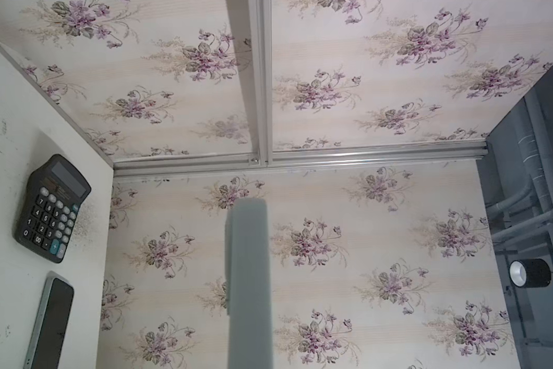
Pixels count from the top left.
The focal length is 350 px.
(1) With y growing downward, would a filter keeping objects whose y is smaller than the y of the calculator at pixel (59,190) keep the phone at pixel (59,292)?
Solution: No
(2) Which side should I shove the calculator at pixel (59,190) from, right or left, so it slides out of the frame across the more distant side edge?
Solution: Left
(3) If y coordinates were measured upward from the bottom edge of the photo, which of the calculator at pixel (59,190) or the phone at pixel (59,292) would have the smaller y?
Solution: The phone
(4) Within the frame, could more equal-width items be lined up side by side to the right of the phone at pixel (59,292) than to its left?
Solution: Yes
